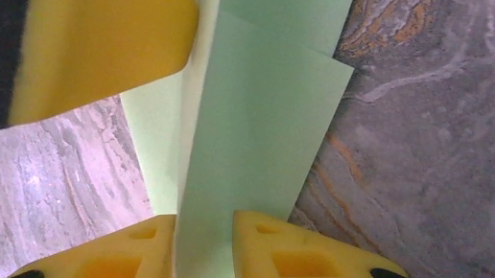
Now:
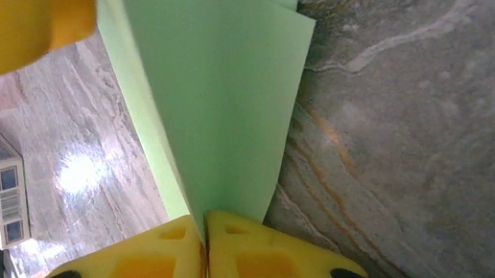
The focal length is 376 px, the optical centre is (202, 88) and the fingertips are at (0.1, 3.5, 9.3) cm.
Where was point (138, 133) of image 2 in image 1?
[135, 146]
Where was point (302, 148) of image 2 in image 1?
[316, 163]
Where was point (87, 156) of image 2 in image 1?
[59, 168]
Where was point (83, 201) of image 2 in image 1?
[43, 217]
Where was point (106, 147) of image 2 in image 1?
[87, 159]
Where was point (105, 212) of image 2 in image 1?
[72, 227]
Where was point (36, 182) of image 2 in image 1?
out of view
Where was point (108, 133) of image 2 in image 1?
[93, 145]
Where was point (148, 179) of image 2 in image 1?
[137, 192]
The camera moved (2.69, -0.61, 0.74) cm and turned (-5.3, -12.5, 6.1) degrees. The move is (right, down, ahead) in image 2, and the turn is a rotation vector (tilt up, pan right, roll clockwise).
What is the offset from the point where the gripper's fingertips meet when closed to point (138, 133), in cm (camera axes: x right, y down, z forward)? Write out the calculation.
Same point in image 1: (135, 146)
Lens distortion: small
With the camera's turn undone = (135, 146) rotated by (5.3, 12.5, -6.1) degrees = (222, 112)
Shift in x = 222 - 138 = 84 px
Pixels from centre = 222 - 202 = 20 px
Depth = (focal length × move right - pixels from centre × move ahead) / shift = (376 × 2.69 - 20 × 0.74) / 84 = (1011.44 - 14.8) / 84 = 996.64 / 84 = 11.9 cm
Right of the camera = (x - centre x) × depth / focal length = (138 - 202) × 11.9 / 376 = -2.0 cm
Down from the camera = (y - centre y) × depth / focal length = (133 - 88) × 11.9 / 376 = 1.4 cm
Offset = (right, down, depth) - fingertips = (-2.0, 1.4, 11.9) - (0.1, 3.5, 9.3) = (-2.1, -2.1, 2.6) cm
Between the fingers? no
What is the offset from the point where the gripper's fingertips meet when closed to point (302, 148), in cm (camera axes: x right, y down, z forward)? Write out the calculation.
Same point in image 1: (316, 163)
Lens distortion: small
With the camera's turn undone = (316, 163) rotated by (5.3, 12.5, -6.1) degrees = (418, 115)
Shift in x = 418 - 302 = 116 px
Pixels from centre = 418 - 202 = 216 px
Depth = (focal length × move right - pixels from centre × move ahead) / shift = (376 × 2.69 - 216 × 0.74) / 116 = (1011.44 - 159.84) / 116 = 851.6 / 116 = 7.3 cm
Right of the camera = (x - centre x) × depth / focal length = (302 - 202) × 7.3 / 376 = 1.9 cm
Down from the camera = (y - centre y) × depth / focal length = (148 - 88) × 7.3 / 376 = 1.2 cm
Offset = (right, down, depth) - fingertips = (1.9, 1.2, 7.3) - (0.1, 3.5, 9.3) = (1.8, -2.3, -2.0) cm
Between the fingers? no
